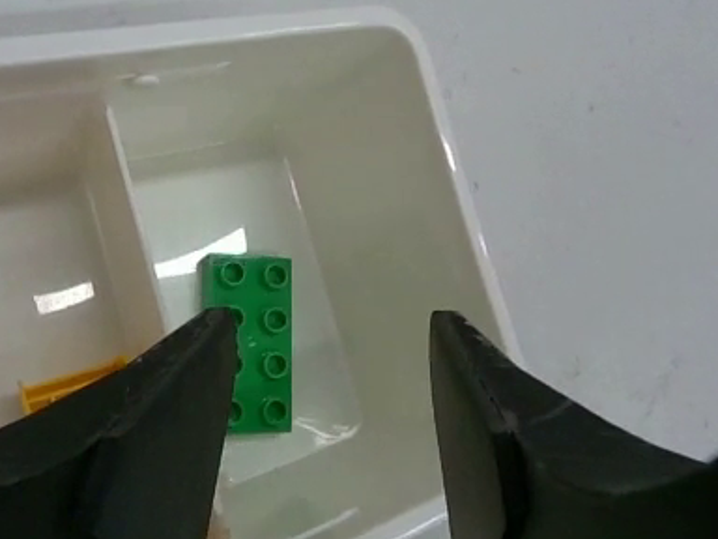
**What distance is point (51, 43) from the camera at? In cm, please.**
17.2 cm

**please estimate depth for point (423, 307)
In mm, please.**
240 mm

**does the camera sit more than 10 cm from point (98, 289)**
Yes

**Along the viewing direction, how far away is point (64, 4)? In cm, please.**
26.7 cm

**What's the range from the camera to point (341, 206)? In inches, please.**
10.5 in

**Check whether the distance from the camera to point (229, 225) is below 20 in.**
Yes

